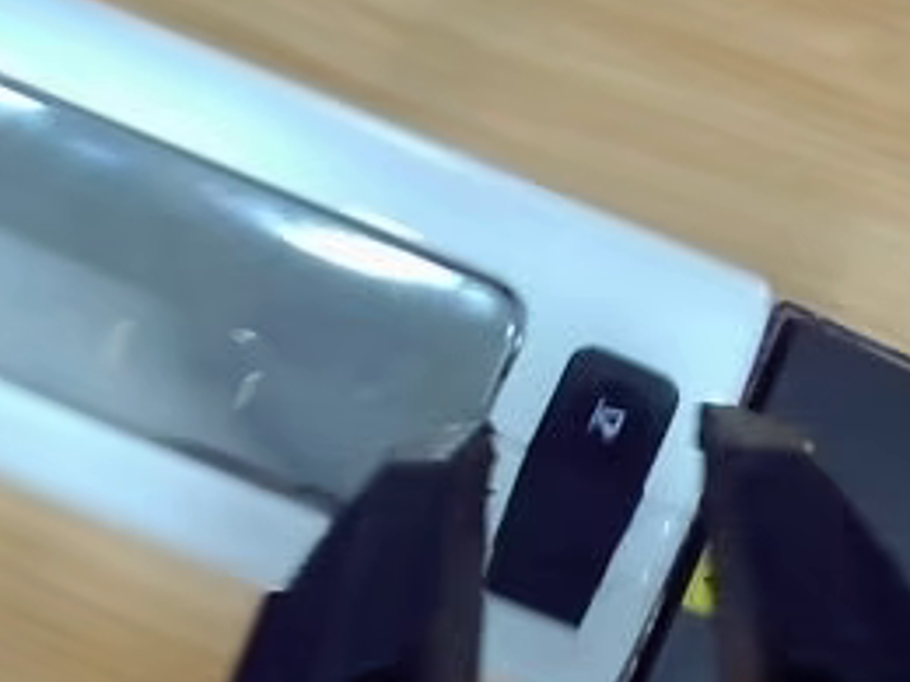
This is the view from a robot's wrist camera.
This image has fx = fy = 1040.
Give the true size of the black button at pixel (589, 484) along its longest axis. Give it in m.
0.046 m.
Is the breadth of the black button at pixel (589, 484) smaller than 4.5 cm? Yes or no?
Yes.
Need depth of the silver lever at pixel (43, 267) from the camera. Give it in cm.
18.1 cm.
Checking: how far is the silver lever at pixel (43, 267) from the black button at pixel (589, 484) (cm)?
10.2 cm.
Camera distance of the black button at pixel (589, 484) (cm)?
17.9 cm.
